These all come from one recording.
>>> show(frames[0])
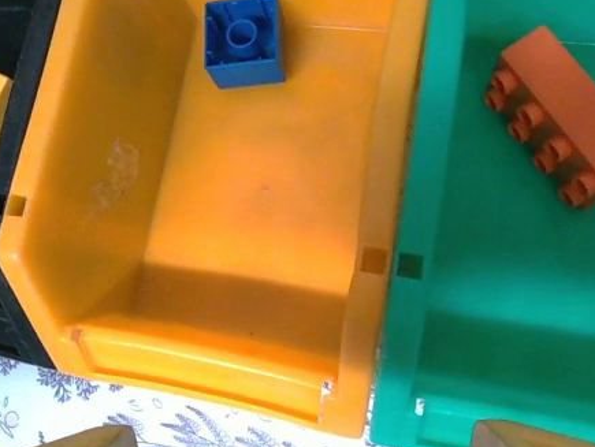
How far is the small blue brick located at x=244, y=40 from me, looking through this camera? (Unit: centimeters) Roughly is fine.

23

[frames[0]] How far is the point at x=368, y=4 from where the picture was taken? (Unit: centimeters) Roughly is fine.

22

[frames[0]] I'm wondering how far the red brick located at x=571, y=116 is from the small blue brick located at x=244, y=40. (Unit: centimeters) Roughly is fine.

13

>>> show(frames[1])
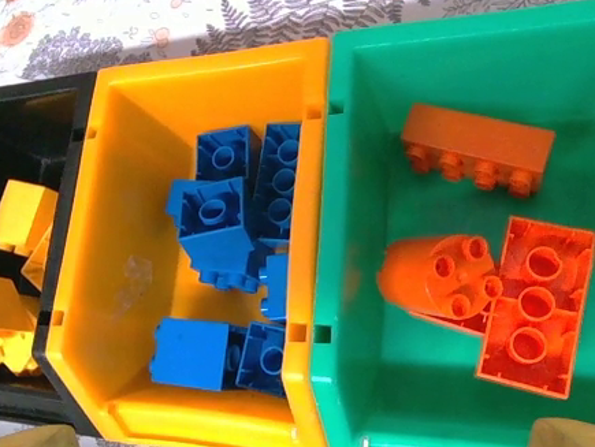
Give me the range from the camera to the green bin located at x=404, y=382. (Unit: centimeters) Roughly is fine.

25

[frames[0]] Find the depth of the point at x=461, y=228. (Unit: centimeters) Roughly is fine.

22

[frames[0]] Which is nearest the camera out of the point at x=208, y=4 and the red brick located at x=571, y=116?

red brick located at x=571, y=116

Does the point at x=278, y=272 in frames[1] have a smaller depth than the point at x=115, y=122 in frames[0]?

No.

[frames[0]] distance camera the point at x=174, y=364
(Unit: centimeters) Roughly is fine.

19

